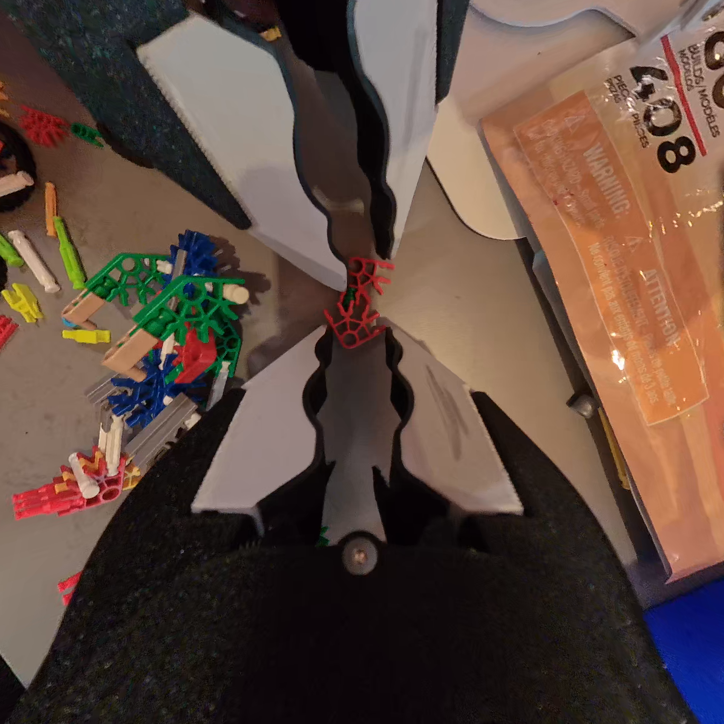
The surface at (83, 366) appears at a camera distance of 0.169 meters.
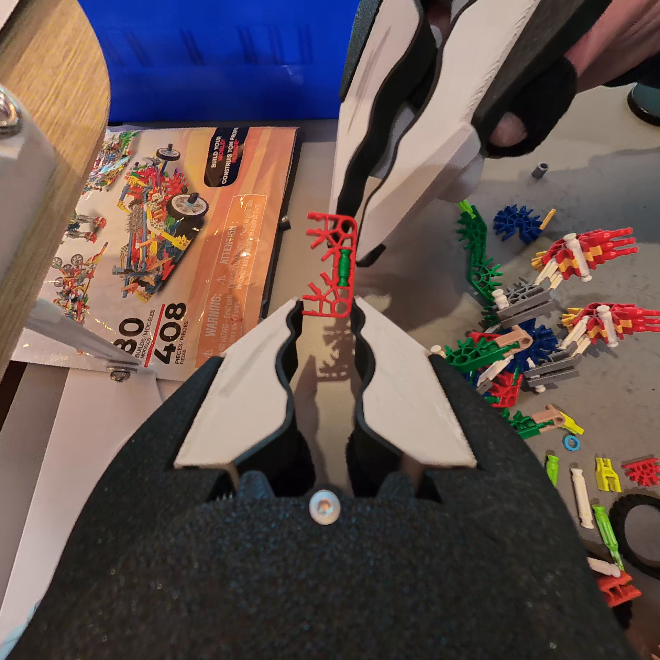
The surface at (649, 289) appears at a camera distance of 0.219 meters.
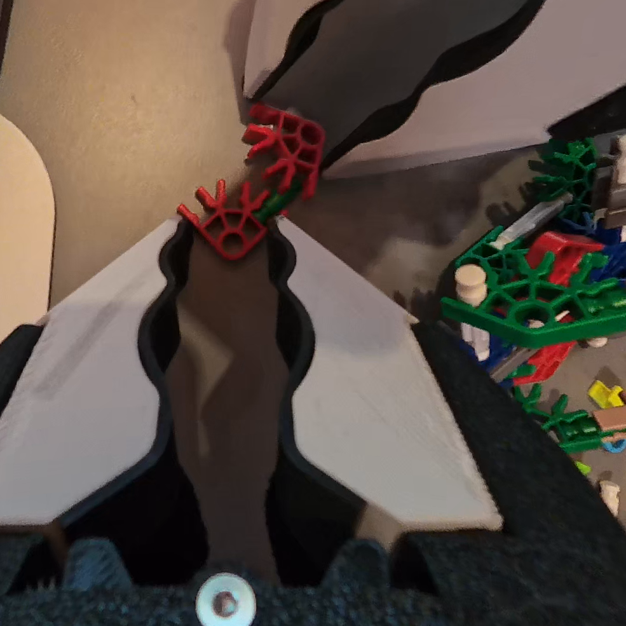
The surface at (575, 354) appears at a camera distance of 0.203 meters.
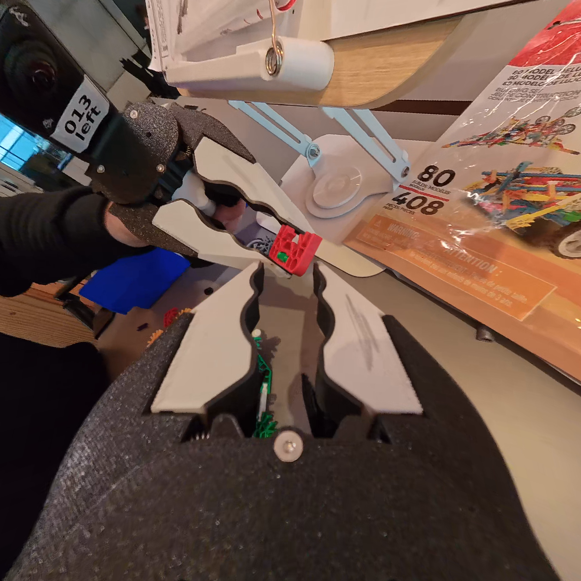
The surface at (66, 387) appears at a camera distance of 0.333 meters.
